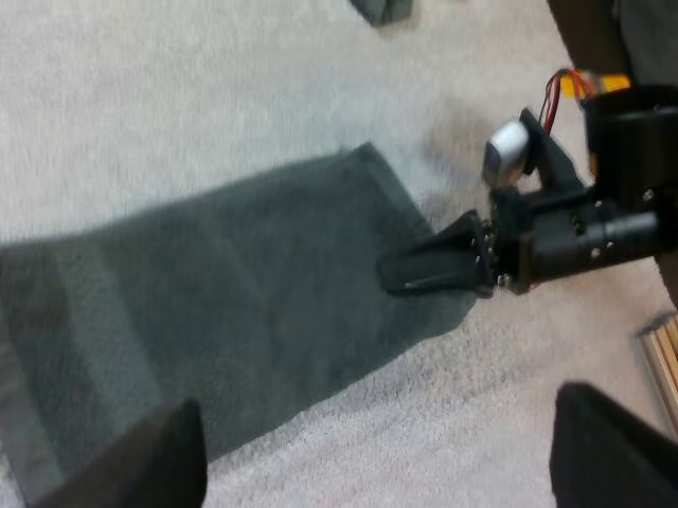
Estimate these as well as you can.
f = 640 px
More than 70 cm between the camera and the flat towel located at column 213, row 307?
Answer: No.
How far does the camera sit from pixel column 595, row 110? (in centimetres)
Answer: 34 cm.
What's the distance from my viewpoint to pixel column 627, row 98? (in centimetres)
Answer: 34 cm.
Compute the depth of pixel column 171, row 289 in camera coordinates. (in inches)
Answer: 14 in.
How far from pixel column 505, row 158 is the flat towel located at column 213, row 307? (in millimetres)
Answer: 208 mm.
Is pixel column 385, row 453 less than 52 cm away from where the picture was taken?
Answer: Yes.
